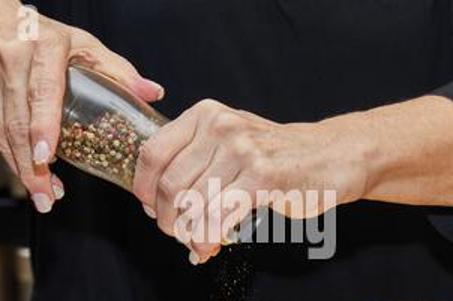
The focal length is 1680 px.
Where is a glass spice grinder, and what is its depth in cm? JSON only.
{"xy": [110, 131], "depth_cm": 107.0}
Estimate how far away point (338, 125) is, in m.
1.099
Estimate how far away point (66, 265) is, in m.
1.349
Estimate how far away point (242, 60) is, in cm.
129.2
